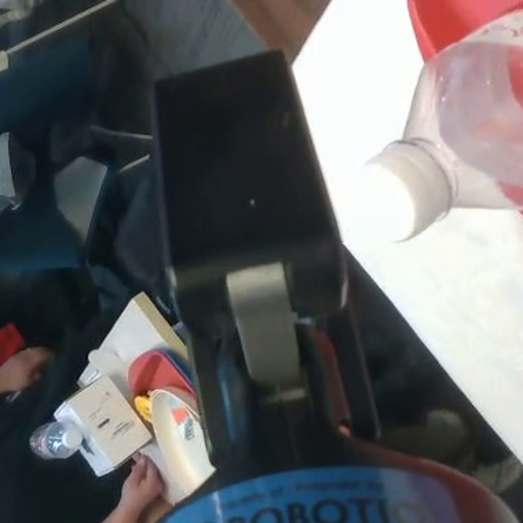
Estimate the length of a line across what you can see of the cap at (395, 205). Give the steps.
Real size ≈ 3.1 cm
Edge pixels: (365, 165), (415, 232)
Apparent size = √((415 - 365)² + (232 - 165)²) = 84 px
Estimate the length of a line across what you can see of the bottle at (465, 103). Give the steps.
Real size ≈ 6.2 cm
Edge pixels: (451, 46), (491, 207)
Apparent size = √((491 - 451)² + (207 - 46)²) = 166 px
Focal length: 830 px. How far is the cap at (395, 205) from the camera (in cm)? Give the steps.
Depth = focal length · real size / apparent size = 830 · 3.1 / 84 = 30.6 cm
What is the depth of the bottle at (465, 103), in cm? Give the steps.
Depth = focal length · real size / apparent size = 830 · 6.2 / 166 = 31.0 cm
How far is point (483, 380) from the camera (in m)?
0.678
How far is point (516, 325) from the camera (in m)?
0.614
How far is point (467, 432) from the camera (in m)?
1.911
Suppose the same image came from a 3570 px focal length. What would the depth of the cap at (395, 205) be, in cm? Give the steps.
Depth = focal length · real size / apparent size = 3570 · 3.1 / 84 = 131.8 cm
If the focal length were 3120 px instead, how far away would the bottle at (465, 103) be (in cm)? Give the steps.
Depth = focal length · real size / apparent size = 3120 · 6.2 / 166 = 116.5 cm
